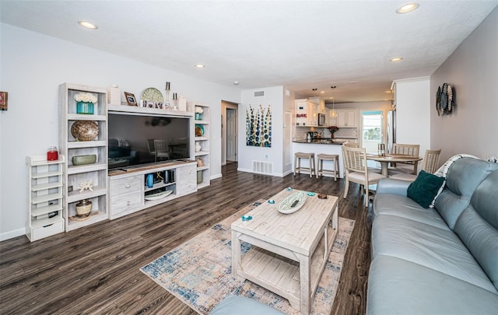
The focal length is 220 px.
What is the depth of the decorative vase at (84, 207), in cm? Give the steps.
Edges: (83, 199), (83, 216)
Physical span ≈ 22.8 cm
Span in the image = 216 - 199 = 17 px
Distance = focal length × physical span / span in the image = 220 × 22.8 / 17 = 295.1 cm
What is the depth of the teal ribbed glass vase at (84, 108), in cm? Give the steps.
Edges: (76, 107), (94, 107)
Physical span ≈ 25.1 cm
Span in the image = 94 - 76 = 18 px
Distance = focal length × physical span / span in the image = 220 × 25.1 / 18 = 306.8 cm
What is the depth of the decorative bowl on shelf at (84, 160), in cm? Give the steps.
Edges: (71, 160), (97, 158)
Physical span ≈ 34.9 cm
Span in the image = √((97 - 71)² + (160 - 158)²) = 26 px
Distance = focal length × physical span / span in the image = 220 × 34.9 / 26 = 295.3 cm
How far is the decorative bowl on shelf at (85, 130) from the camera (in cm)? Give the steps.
Edges: (70, 130), (99, 130)
Physical span ≈ 40.1 cm
Span in the image = 99 - 70 = 29 px
Distance = focal length × physical span / span in the image = 220 × 40.1 / 29 = 304.2 cm
